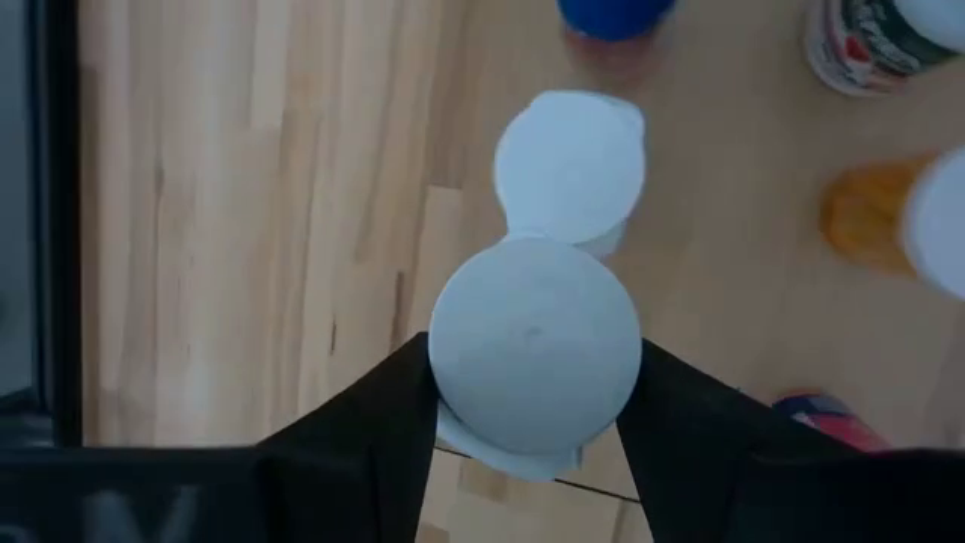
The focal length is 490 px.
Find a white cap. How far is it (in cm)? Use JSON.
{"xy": [534, 325], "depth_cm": 9.0}
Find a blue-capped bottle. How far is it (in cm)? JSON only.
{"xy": [608, 24], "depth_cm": 13.4}
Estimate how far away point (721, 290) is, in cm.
19.9
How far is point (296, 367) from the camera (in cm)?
30.7
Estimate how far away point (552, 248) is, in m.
0.09
